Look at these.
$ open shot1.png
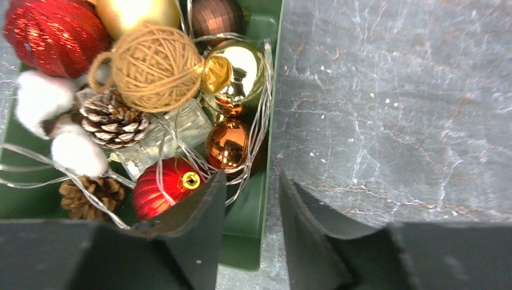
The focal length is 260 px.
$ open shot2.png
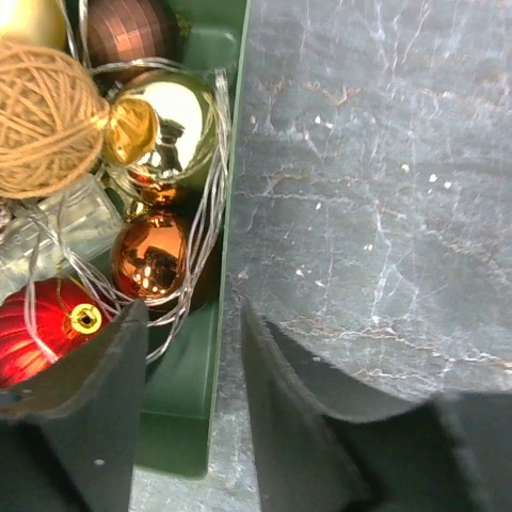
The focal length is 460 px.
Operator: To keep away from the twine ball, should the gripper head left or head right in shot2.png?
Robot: right
